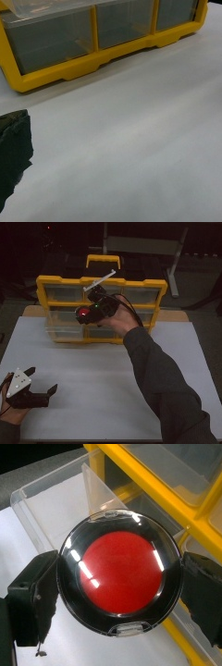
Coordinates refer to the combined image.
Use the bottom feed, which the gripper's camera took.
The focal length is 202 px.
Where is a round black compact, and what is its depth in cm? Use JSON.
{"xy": [121, 578], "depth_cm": 8.4}
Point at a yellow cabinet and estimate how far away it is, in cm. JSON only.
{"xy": [182, 504], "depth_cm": 14.3}
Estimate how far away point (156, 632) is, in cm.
30.3
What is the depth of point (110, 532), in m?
0.086
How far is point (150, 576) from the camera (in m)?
0.084
